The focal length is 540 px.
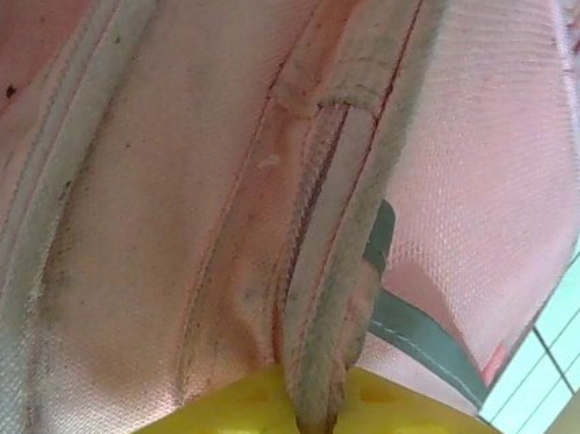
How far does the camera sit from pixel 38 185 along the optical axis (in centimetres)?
13.0

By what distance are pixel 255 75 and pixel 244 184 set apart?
30 mm

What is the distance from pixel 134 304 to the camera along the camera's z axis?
0.467 ft

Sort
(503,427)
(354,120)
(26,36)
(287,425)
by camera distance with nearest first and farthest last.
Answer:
(287,425)
(354,120)
(26,36)
(503,427)

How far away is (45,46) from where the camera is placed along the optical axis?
137 millimetres

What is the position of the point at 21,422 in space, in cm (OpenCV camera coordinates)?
(-6.8, 5.2, 13.6)

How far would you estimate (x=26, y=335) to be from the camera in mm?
134

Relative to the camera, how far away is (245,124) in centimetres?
14.6

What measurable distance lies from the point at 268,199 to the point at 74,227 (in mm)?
50

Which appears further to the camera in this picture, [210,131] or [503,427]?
[503,427]

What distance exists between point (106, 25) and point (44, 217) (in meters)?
0.049

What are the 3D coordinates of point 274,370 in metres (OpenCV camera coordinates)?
(-0.003, 0.025, 0.089)

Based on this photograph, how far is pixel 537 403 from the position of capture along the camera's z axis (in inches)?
25.03

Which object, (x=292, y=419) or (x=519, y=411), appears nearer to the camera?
(x=292, y=419)

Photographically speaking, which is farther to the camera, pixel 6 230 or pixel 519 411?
pixel 519 411

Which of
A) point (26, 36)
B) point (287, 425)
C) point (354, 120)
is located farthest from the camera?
point (26, 36)

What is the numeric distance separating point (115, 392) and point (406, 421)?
0.092m

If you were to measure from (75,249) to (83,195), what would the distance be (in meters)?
0.014

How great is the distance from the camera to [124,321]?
0.464 feet

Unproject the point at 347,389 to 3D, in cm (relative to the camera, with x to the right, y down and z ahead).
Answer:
(0.9, 2.6, 8.1)

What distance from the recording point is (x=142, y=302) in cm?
14.3

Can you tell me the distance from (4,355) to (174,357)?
4.1 cm

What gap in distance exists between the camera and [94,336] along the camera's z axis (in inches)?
5.48
